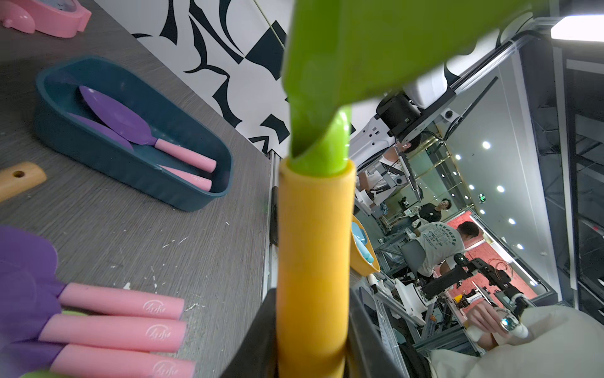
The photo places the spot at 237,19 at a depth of 58.7 cm.
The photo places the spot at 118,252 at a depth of 24.6 cm.
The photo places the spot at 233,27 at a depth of 59.6 cm.
